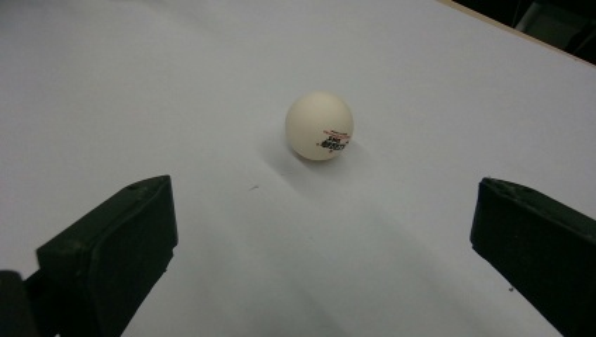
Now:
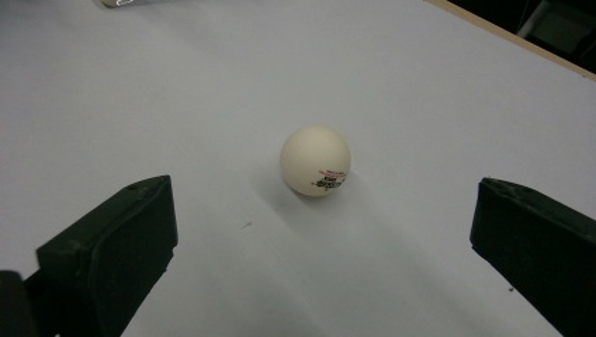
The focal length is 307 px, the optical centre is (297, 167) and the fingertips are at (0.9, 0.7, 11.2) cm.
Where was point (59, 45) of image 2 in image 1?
[67, 30]
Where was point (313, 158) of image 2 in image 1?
[318, 120]
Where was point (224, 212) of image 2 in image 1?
[231, 176]
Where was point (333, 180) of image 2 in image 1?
[338, 141]
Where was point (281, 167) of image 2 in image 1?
[286, 134]
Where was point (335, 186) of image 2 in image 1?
[339, 147]
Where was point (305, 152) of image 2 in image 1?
[310, 114]
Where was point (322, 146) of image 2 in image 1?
[326, 108]
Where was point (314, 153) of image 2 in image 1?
[318, 115]
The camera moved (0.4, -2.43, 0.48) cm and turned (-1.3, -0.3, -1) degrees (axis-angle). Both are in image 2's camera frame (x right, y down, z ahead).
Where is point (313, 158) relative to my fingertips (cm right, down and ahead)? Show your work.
Match in image 1: (318, 120)
Lens distortion: small
Corrected for the turn = (318, 120) rotated by (1.3, 0.3, 1) degrees = (321, 113)
Disparity in y = 113 - 158 = -45 px
Pixels from centre = 113 - 167 = -54 px
Depth = (focal length * move down - pixels from centre * move ahead) / disparity = (307 * (-2.43) - (-54) * 0.48) / (-45) = (-746.01 - (-25.92)) / (-45) = -720.09 / (-45) = 16.0 cm
Right of the camera = (x - centre x) * depth / focal length = (313 - 297) * 16.0 / 307 = 0.8 cm
Down from the camera = (y - centre y) * depth / focal length = (158 - 167) * 16.0 / 307 = -0.5 cm
From the fingertips = (right, down, depth) - fingertips = (0.8, -0.5, 16.0) - (0.9, 0.7, 11.2) = (-0.1, -1.2, 4.8) cm
If I closed now, would that point be between the fingertips? no
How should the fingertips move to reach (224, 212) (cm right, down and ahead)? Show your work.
Match in image 1: (231, 176)
Lens distortion: small
Corrected for the turn = (231, 176) rotated by (1.3, 0.3, 1) degrees = (233, 168)
Disparity in y = 168 - 212 = -44 px
Pixels from centre = 168 - 167 = 1 px
Depth = (focal length * move down - pixels from centre * move ahead) / disparity = (307 * (-2.43) - 1 * 0.48) / (-44) = (-746.01 - 0.48) / (-44) = -746.49 / (-44) = 17.0 cm
Right of the camera = (x - centre x) * depth / focal length = (224 - 297) * 17.0 / 307 = -4.0 cm
Down from the camera = (y - centre y) * depth / focal length = (212 - 167) * 17.0 / 307 = 2.5 cm
From the fingertips = (right, down, depth) - fingertips = (-4.0, 2.5, 17.0) - (0.9, 0.7, 11.2) = (-4.9, 1.8, 5.8) cm
If I closed now, would that point be between the fingertips? no
